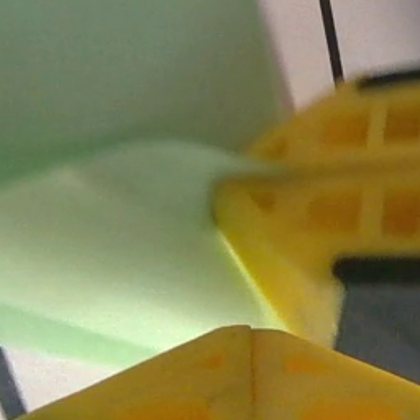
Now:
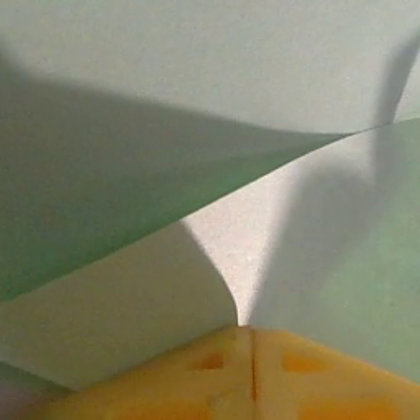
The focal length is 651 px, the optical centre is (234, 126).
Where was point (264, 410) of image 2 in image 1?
on the gripper
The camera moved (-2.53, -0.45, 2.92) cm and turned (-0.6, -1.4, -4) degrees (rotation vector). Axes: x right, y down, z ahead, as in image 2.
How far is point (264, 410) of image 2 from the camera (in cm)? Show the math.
In image 1: it moves with the camera, so can't triangulate
Depth: about 6.8 cm
